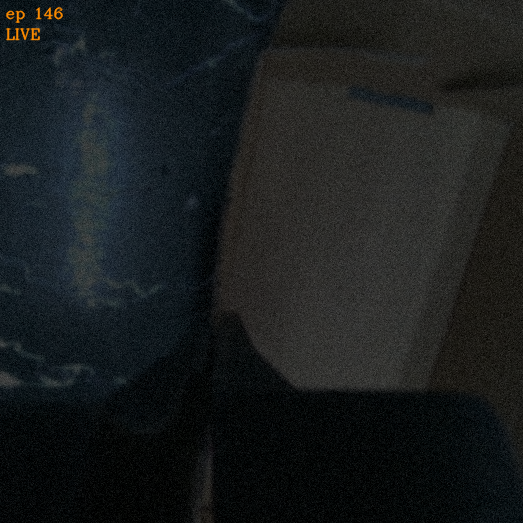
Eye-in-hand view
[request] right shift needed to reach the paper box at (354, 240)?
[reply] Yes.
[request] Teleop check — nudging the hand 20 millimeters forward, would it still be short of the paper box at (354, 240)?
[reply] Yes.
